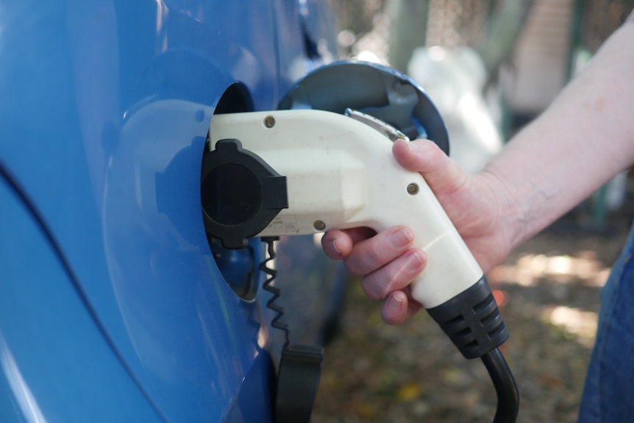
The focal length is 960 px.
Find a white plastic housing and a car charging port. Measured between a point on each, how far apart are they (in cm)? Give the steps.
White plastic housing: pixel (353, 189), depth ≈ 59.3 cm
Car charging port: pixel (251, 253), depth ≈ 62.0 cm
Offset across the image ≈ 7.7 cm
Depth offset = 62.0 - 59.3 = 2.7 cm
Total distance = √(offset across the image² + depth offset²) = √(7.7² + 2.7²) = 8.2 cm
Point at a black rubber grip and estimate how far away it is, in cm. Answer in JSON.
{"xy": [472, 321], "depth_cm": 63.8}
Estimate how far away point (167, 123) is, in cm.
50.3
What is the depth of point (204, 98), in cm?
53.6
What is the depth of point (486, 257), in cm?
75.4
